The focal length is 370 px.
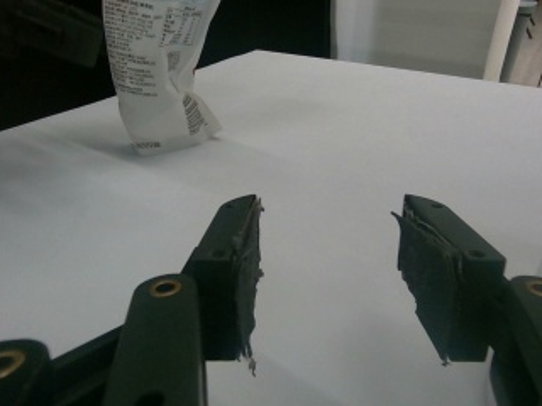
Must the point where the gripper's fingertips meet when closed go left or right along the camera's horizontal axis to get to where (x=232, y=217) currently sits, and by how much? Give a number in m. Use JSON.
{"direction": "left", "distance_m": 0.027}

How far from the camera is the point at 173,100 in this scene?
286 mm

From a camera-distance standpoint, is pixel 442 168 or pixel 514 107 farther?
pixel 514 107

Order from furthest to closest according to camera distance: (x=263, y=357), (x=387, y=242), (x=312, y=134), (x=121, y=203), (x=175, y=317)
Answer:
(x=312, y=134) → (x=121, y=203) → (x=387, y=242) → (x=263, y=357) → (x=175, y=317)

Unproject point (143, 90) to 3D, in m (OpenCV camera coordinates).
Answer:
(-0.093, -0.082, 0.276)

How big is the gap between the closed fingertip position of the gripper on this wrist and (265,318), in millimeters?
77

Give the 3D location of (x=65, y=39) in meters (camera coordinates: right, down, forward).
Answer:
(-0.122, -0.098, 0.228)

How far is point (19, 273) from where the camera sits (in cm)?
20.7

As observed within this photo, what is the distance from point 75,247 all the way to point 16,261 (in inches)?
1.19

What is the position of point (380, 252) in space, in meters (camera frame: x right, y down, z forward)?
(0.060, 0.027, 0.198)

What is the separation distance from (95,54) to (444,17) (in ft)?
5.25

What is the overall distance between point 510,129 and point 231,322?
1.089 ft

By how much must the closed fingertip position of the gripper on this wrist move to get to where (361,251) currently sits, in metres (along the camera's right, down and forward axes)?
(0.033, 0.020, 0.089)

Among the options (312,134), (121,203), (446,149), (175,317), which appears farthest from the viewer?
(312,134)

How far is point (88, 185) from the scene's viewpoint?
10.94 inches

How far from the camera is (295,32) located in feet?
4.82

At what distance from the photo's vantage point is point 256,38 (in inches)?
54.60

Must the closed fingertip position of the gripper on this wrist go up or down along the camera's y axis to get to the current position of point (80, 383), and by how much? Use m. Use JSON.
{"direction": "down", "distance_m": 0.023}

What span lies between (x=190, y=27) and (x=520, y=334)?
27.7 centimetres

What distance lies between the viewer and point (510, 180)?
245 mm

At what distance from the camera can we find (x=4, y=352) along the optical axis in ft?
0.20

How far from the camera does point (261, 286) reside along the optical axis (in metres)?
0.18

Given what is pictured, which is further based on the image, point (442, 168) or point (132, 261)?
point (442, 168)

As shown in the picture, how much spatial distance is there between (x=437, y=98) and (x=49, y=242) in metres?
0.37

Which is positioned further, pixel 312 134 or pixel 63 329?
pixel 312 134

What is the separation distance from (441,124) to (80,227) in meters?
0.30

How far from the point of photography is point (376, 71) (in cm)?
46.5
